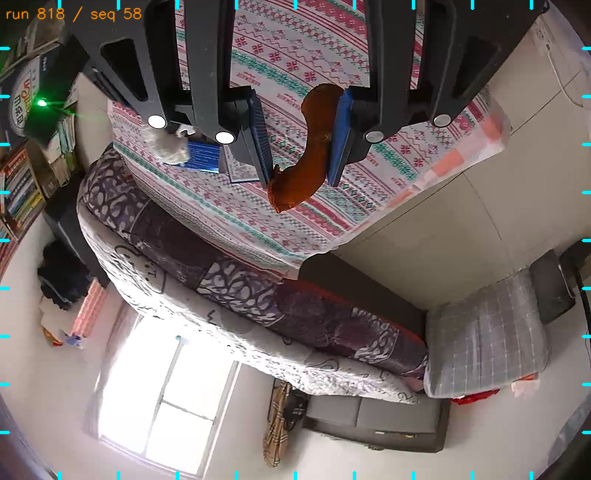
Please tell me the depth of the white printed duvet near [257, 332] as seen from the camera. roughly 28.5 inches
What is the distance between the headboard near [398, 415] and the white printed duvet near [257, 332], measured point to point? roughly 50.2 inches
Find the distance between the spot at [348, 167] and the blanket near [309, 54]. roughly 7.0 inches
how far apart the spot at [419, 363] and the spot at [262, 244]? roughly 40.1 inches
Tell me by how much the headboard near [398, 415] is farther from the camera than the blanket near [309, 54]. roughly 33.7 inches
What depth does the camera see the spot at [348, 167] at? roughly 13.1 inches
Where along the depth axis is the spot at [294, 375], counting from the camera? roughly 62.5 inches
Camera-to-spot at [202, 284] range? roughly 24.7 inches
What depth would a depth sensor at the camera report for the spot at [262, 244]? roughly 20.2 inches
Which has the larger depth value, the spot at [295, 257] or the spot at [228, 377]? the spot at [228, 377]
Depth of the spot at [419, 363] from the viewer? roughly 35.8 inches
